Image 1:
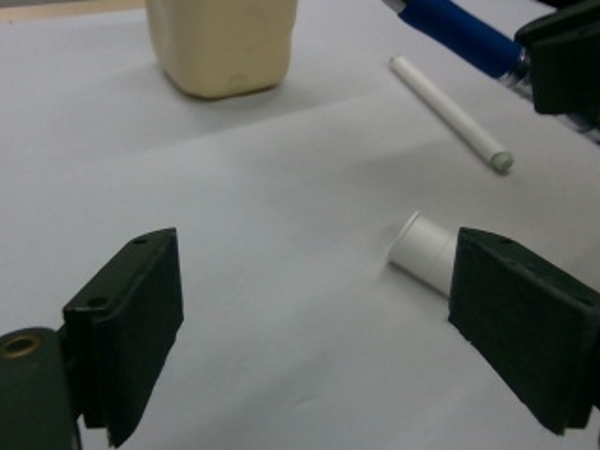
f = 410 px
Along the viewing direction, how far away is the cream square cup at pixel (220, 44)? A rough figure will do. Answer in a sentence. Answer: The cream square cup at pixel (220, 44) has a depth from the camera of 241 mm.
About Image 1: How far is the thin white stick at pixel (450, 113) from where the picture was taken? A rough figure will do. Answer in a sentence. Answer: Measured from the camera, the thin white stick at pixel (450, 113) is 287 mm away.
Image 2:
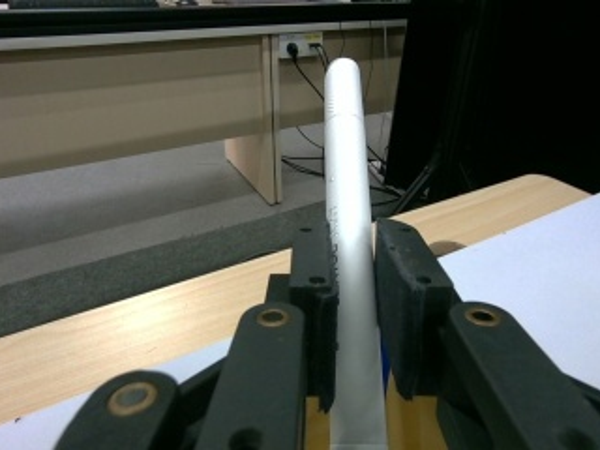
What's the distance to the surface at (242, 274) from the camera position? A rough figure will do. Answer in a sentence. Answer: The distance from the camera to the surface at (242, 274) is 371 mm.
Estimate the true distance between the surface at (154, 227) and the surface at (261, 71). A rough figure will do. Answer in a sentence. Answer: The Euclidean distance from the surface at (154, 227) to the surface at (261, 71) measures 730 mm.
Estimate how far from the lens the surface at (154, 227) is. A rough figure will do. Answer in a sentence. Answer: The distance from the camera to the surface at (154, 227) is 1627 mm.
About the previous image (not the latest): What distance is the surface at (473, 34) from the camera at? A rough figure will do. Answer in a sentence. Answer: Measured from the camera, the surface at (473, 34) is 125 mm away.
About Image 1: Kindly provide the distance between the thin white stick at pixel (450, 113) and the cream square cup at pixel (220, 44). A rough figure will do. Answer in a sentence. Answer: The direct distance between the thin white stick at pixel (450, 113) and the cream square cup at pixel (220, 44) works out to 162 mm.
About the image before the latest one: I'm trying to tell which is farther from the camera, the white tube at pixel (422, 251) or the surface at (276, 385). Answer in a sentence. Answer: Looking at the white tube at pixel (422, 251) and the surface at (276, 385), the one further back is the white tube at pixel (422, 251).
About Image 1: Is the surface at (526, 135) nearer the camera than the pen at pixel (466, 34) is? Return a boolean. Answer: False
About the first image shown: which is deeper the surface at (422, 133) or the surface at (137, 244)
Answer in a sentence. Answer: As for the surface at (422, 133) and the surface at (137, 244), the farther away is the surface at (422, 133).
